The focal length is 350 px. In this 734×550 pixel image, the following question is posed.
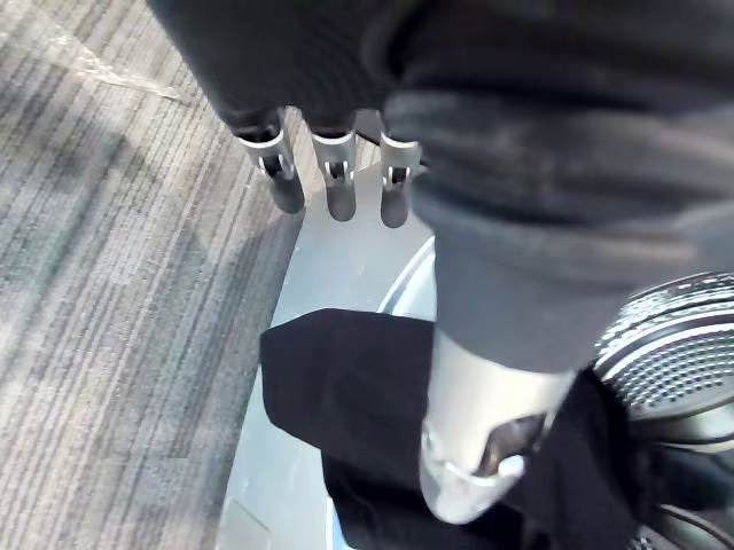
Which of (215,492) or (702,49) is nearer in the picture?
(702,49)

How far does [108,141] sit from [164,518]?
359 millimetres

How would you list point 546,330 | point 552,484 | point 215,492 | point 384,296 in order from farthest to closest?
point 215,492, point 384,296, point 552,484, point 546,330

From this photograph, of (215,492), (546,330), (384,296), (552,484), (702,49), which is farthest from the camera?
(215,492)

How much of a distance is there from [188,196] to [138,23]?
0.171 m

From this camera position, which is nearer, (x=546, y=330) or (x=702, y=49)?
(x=702, y=49)

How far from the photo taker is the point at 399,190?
18.1 cm

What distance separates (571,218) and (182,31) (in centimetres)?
7.2

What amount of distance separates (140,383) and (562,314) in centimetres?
37.7

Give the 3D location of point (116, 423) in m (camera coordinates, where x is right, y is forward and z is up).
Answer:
(-0.234, 0.313, -0.125)

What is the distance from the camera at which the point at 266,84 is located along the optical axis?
0.069 meters

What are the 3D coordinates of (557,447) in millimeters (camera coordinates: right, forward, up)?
(80, 152, -71)

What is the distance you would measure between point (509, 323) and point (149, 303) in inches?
14.18

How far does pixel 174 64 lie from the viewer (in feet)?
1.184

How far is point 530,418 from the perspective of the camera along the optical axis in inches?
3.46

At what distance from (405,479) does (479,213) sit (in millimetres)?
167

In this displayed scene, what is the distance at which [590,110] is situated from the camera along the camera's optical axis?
45mm

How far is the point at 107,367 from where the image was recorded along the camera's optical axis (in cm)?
31.1

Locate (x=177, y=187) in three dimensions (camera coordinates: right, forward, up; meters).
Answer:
(-0.203, 0.355, 0.100)

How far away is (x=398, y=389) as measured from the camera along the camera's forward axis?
18.7 cm

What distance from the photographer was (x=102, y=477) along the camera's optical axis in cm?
30.5

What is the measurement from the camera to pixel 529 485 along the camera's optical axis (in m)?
0.151
